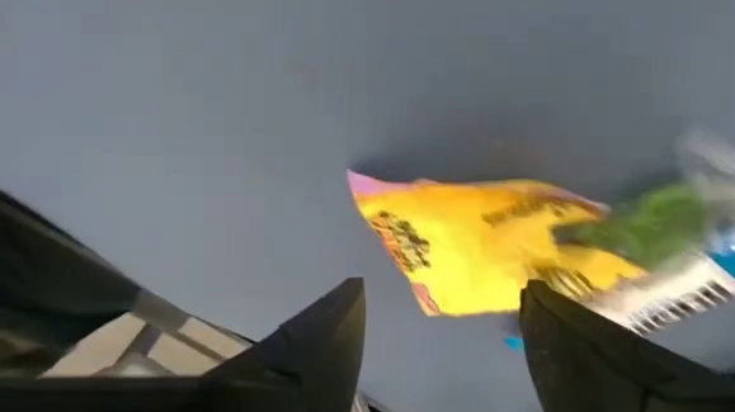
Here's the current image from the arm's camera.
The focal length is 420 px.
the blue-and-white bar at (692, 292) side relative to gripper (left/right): right
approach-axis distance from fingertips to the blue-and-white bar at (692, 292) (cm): 1.5
